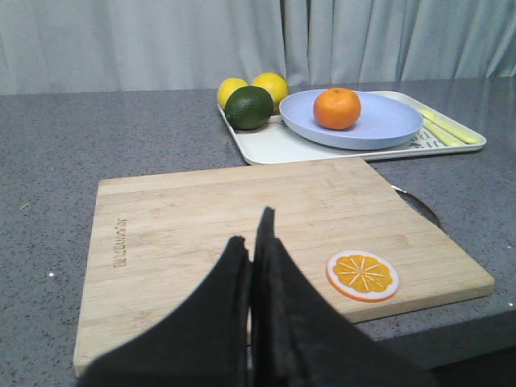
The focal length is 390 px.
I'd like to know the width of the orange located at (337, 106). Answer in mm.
About 72mm
